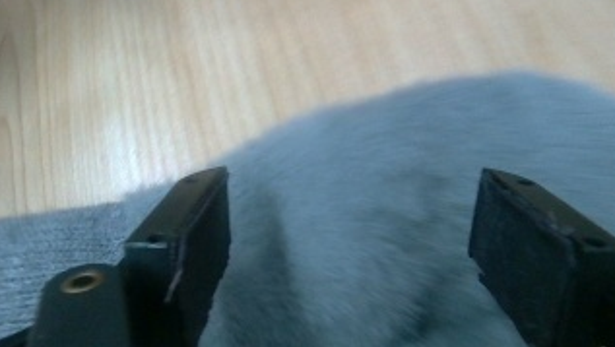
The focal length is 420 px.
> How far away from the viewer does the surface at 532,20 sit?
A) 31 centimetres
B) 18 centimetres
B
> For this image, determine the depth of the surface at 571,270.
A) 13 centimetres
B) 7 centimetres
B
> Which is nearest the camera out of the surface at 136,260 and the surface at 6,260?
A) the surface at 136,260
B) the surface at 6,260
A
